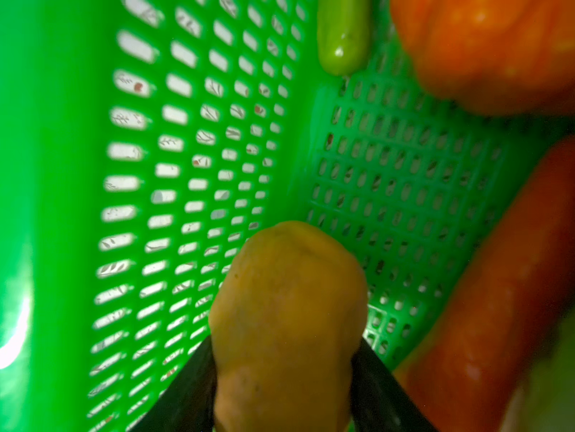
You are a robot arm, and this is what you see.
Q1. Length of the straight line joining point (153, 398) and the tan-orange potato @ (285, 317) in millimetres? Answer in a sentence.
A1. I'd say 66mm.

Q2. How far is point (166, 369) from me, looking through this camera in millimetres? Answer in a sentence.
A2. Point (166, 369) sits about 94mm away.

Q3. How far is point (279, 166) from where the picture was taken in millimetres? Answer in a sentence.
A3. It's 116mm away.

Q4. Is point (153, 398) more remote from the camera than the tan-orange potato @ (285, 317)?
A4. Yes

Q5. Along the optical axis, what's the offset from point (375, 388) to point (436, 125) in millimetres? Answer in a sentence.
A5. That's about 33mm.

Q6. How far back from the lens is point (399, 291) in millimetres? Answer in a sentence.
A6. Its depth is about 117mm.

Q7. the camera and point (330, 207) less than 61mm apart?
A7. No

